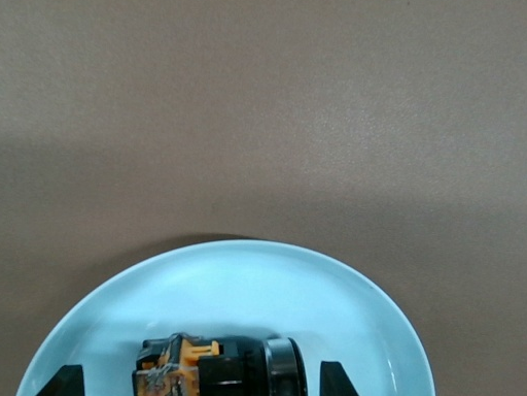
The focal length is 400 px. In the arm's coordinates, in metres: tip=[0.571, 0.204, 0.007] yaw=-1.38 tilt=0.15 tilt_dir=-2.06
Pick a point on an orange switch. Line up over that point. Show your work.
Orange switch: at (207, 392)
Spot straight below the gripper: (204, 371)
Gap right in the picture ≈ 0.000 m
Gap up in the picture ≈ -0.001 m
Picture right, in the arm's axes = (cos(yaw), sin(yaw)) = (cos(-1.38), sin(-1.38)) = (0.190, -0.982)
Picture up, in the arm's axes = (-sin(yaw), cos(yaw)) = (0.982, 0.190)
Move = gap right · picture right + gap up · picture up = 0.000 · (0.190, -0.982) + (-0.001) · (0.982, 0.190) = (-0.001, 0.000) m
Goal = tip + move = (0.571, 0.204) + (-0.001, 0.000) = (0.570, 0.204) m
Distance to move = √((-0.001)² + 0.000²) = 0.001 m
Lined up before the move (within 0.02 m)? 0.001 < 0.02, so yes
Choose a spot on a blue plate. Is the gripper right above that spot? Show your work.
Blue plate: at (237, 284)
Spot straight below the gripper: (204, 371)
Gap right in the picture ≈ 0.015 m
Gap up in the picture ≈ 0.032 m
Picture right, in the arm's axes = (cos(yaw), sin(yaw)) = (cos(-1.38), sin(-1.38)) = (0.190, -0.982)
Picture up, in the arm's axes = (-sin(yaw), cos(yaw)) = (0.982, 0.190)
Move = gap right · picture right + gap up · picture up = 0.015 · (0.190, -0.982) + 0.032 · (0.982, 0.190) = (0.034, -0.009) m
Goal = tip + move = (0.571, 0.204) + (0.034, -0.009) = (0.605, 0.195) m
Distance to move = √(0.034² + (-0.009)²) = 0.035 m
Lined up (within 0.02 m)? 0.035 ≥ 0.02, so no
